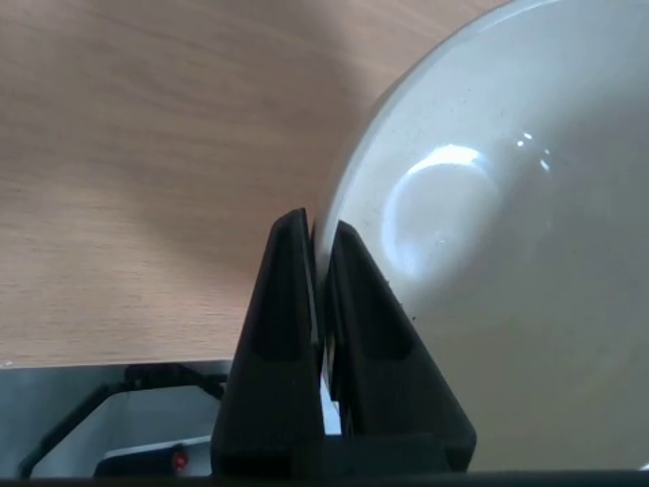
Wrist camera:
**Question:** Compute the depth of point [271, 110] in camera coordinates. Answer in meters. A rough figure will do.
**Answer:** ~0.19 m

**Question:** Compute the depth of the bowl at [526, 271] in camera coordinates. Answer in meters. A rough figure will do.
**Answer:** ~0.17 m

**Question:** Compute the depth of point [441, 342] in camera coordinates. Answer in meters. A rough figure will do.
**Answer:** ~0.17 m

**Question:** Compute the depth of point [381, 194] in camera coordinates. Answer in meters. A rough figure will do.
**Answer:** ~0.15 m

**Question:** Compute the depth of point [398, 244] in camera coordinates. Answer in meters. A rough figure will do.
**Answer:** ~0.16 m

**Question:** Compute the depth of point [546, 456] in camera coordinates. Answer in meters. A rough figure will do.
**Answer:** ~0.15 m

